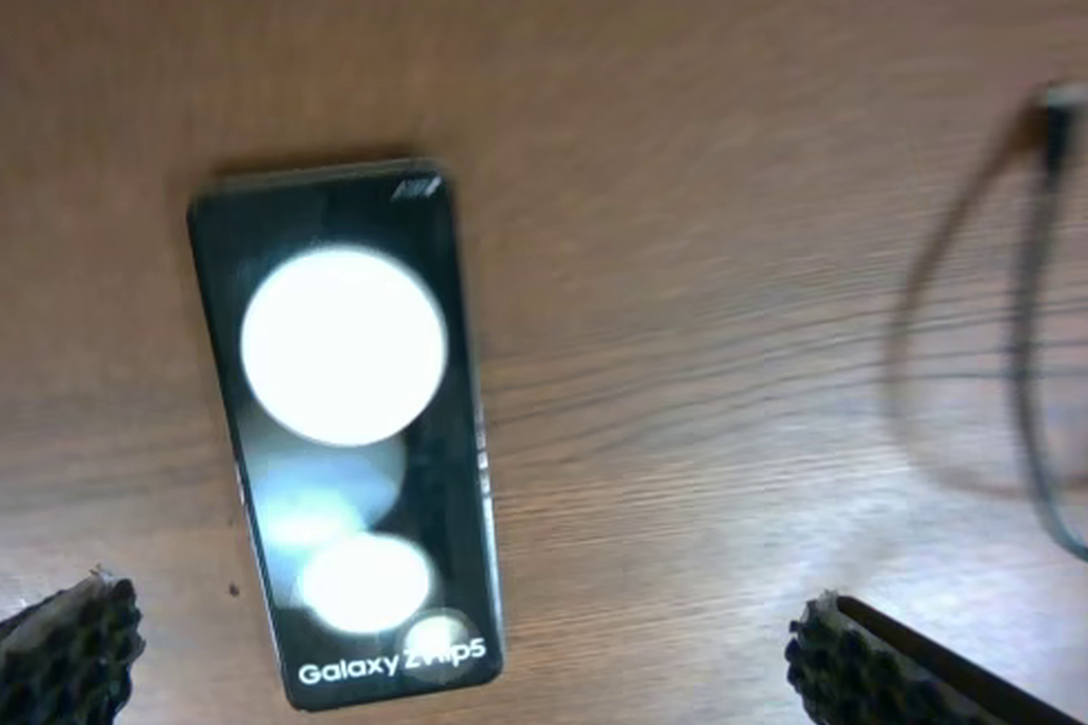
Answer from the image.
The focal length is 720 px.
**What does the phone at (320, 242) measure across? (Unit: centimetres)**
7.4cm.

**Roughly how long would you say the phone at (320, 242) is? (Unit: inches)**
6.6in.

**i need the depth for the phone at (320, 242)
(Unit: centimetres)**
20.2cm.

